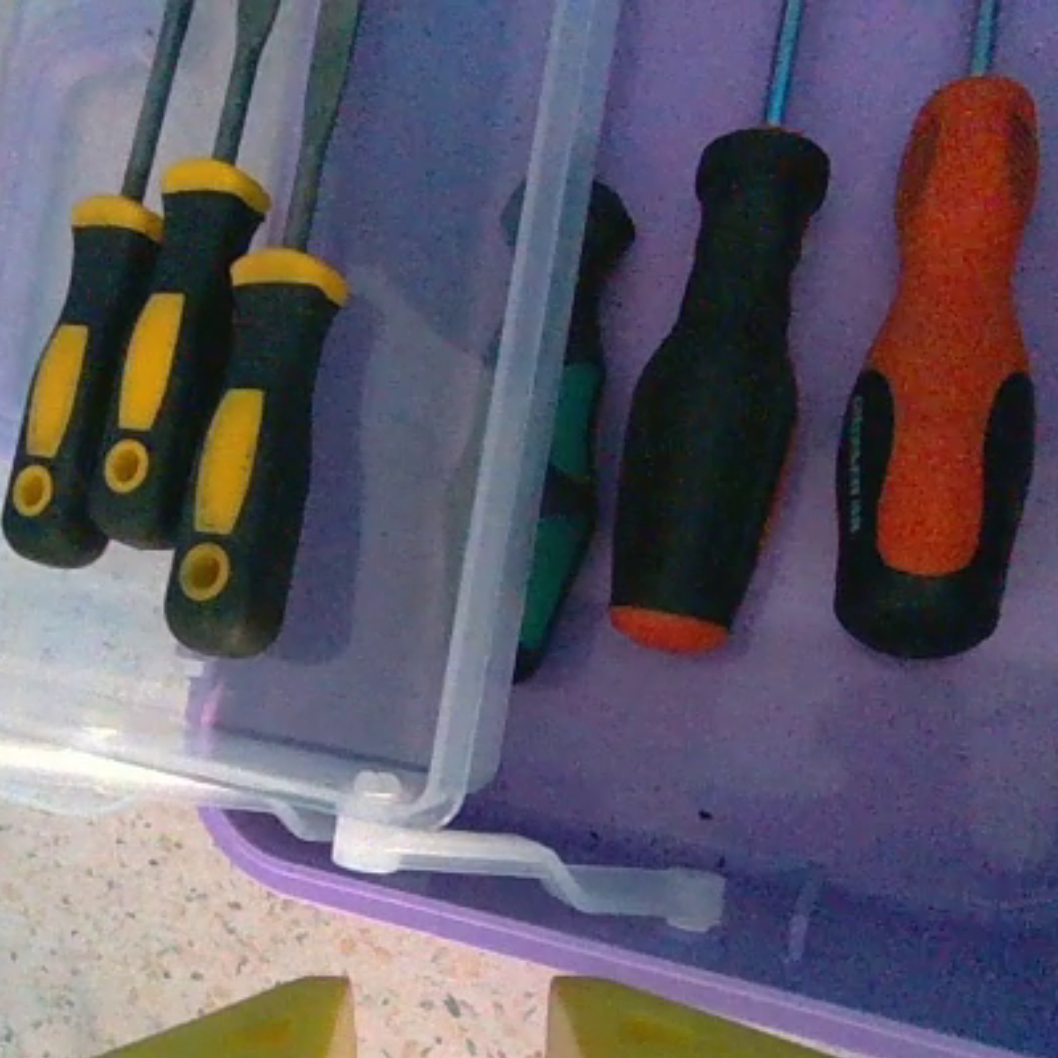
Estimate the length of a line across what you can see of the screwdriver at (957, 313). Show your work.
True size: about 10.3 cm
Edge pixels: (905, 657), (994, 76)
Size in the image = sqrt((994 - 905)^2 + (657 - 76)^2) = 588 px
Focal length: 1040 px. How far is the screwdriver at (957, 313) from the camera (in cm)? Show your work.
Distance from the camera = focal length * true size / size in the image = 1040 * 10.3 / 588 = 18.2 cm
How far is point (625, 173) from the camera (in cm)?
21.4
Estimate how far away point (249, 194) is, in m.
0.161
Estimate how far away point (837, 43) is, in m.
0.202
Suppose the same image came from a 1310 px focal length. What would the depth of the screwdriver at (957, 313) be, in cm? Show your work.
Distance from the camera = focal length * true size / size in the image = 1310 * 10.3 / 588 = 22.9 cm
